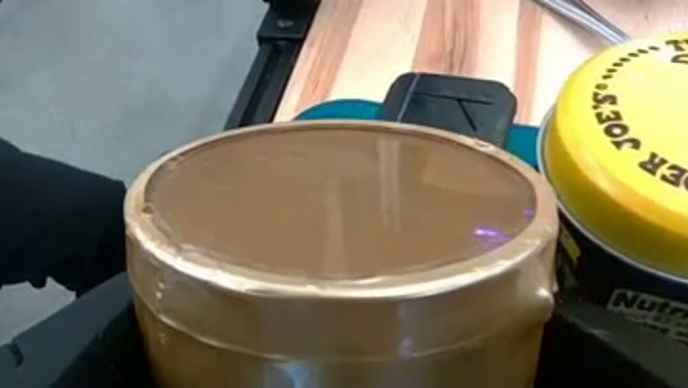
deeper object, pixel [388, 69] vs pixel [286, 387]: pixel [388, 69]
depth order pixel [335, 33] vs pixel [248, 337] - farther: pixel [335, 33]
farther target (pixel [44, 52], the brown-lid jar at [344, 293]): pixel [44, 52]
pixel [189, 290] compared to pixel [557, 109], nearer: pixel [189, 290]
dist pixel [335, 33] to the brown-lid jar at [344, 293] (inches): 10.1
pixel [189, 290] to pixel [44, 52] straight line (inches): 76.3
